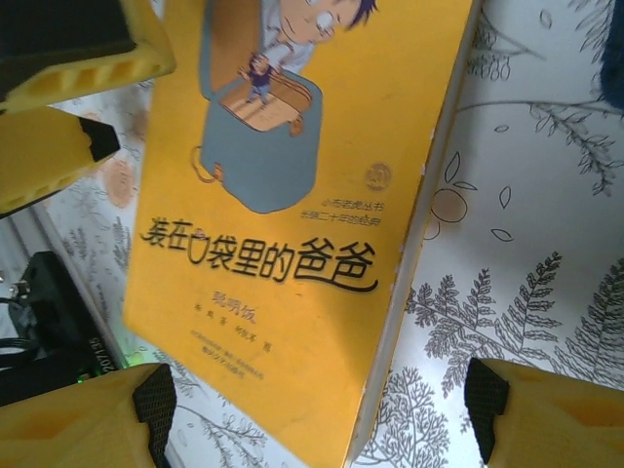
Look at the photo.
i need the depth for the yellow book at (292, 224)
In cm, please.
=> 14.5 centimeters
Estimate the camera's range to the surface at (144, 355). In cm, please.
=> 21.9 centimeters
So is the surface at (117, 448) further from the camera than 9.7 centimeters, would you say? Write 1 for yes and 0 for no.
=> 0
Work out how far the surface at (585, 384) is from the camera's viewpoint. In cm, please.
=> 7.4 centimeters
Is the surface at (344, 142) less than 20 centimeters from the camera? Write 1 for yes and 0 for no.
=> 1
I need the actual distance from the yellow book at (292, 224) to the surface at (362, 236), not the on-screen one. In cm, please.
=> 2.9 centimeters
